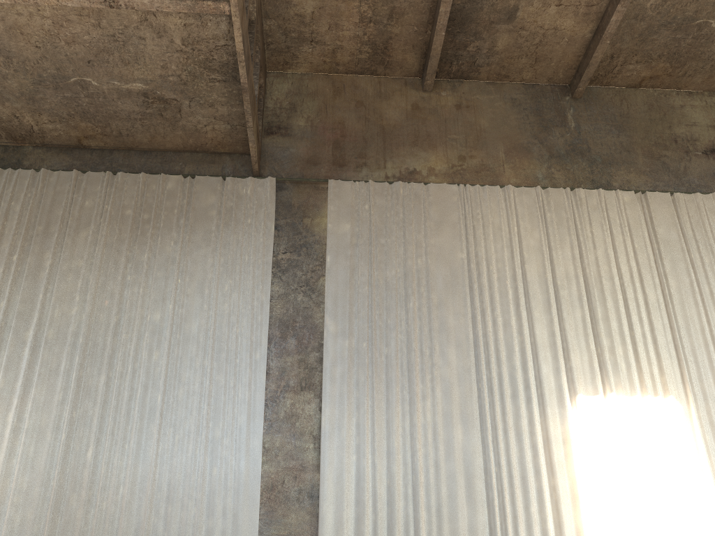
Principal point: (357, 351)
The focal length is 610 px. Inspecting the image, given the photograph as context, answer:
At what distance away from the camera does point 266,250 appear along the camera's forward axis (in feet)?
35.7

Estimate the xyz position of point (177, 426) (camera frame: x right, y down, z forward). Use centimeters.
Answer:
(-279, 116, 950)

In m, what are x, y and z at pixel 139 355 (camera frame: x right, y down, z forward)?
(-3.54, 0.08, 9.94)

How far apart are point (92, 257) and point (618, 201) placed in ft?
32.0

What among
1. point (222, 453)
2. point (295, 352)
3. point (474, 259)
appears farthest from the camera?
point (474, 259)

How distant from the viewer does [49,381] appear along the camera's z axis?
9650mm

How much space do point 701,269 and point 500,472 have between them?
5.64 metres

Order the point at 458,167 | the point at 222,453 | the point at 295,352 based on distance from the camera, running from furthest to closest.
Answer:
the point at 458,167 → the point at 295,352 → the point at 222,453

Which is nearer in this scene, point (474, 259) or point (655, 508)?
point (655, 508)

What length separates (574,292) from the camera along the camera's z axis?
35.9ft

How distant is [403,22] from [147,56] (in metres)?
4.92

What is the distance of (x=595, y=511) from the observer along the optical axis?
9342 mm

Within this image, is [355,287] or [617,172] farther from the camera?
[617,172]

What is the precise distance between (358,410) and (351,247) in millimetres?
3033

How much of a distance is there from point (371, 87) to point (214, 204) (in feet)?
14.3

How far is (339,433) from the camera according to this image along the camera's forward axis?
9604 mm

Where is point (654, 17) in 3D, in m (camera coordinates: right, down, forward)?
(5.66, -6.37, 11.69)

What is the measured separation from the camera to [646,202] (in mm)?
11892

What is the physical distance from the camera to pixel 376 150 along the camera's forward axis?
12121mm

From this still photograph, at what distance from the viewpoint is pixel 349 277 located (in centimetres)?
1071

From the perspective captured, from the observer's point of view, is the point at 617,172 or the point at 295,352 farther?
the point at 617,172

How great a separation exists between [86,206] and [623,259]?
9.79 meters

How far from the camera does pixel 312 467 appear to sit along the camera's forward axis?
31.3 feet
